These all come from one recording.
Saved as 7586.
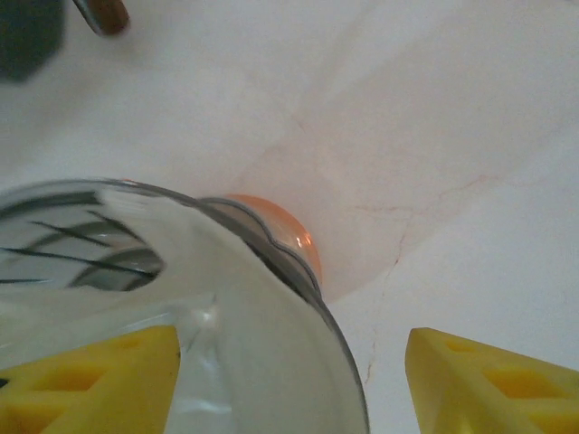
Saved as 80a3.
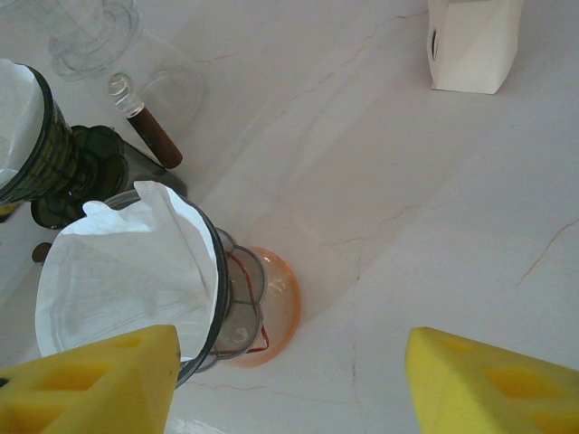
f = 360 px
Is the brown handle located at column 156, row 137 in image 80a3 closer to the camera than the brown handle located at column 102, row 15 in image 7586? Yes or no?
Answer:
No.
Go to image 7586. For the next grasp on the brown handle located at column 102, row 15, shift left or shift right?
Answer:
Left.
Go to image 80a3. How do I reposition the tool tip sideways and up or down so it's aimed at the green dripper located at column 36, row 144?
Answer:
Left 15.6 centimetres / up 1.5 centimetres.
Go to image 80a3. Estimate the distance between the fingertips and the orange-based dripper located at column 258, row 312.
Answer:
14.3 centimetres.
